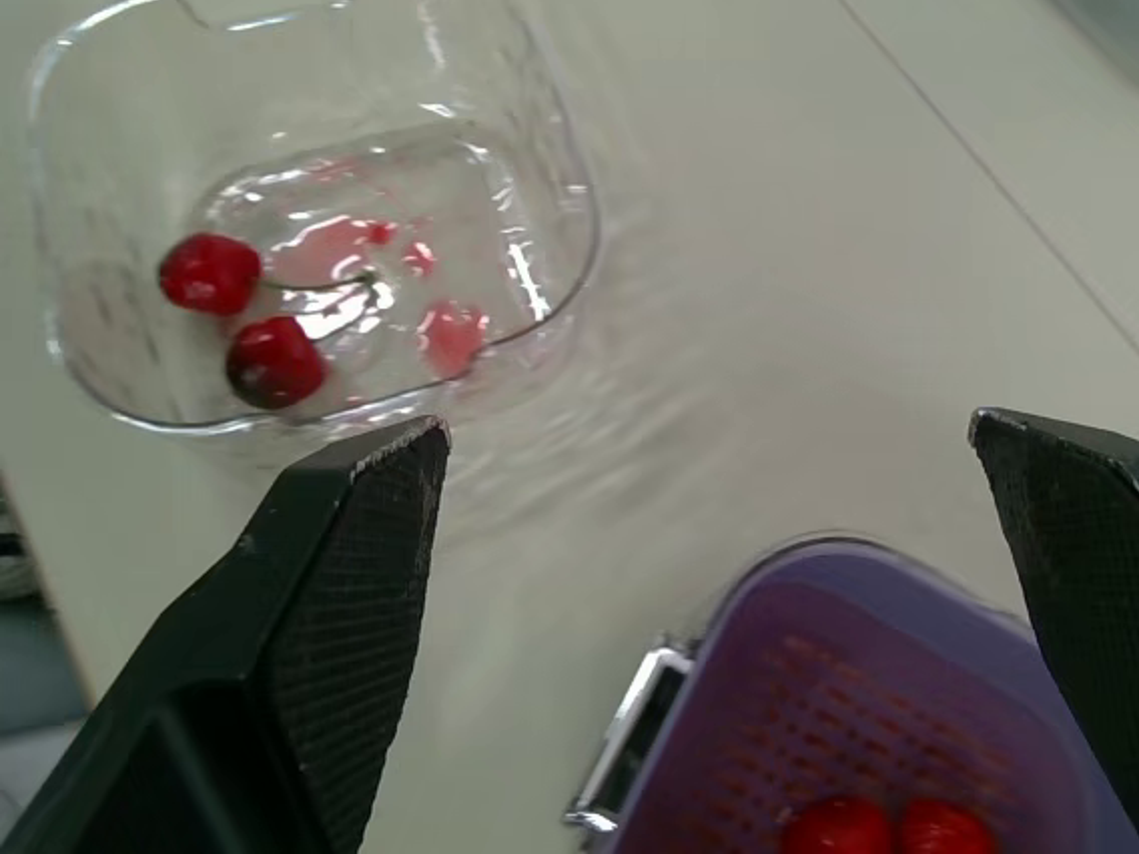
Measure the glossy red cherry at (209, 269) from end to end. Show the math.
True size: about 2.7 cm
Edges: (200, 309), (218, 235)
Size in pixels = sqrt((218 - 200)^2 + (309 - 235)^2) = 76 px
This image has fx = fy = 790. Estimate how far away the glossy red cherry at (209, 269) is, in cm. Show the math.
Depth = focal length * true size / size in pixels = 790 * 2.7 / 76 = 28.1 cm
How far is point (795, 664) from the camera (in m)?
0.245
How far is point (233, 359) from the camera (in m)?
0.258
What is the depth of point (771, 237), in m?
0.320
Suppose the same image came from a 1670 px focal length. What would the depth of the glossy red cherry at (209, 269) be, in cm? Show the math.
Depth = focal length * true size / size in pixels = 1670 * 2.7 / 76 = 59.3 cm
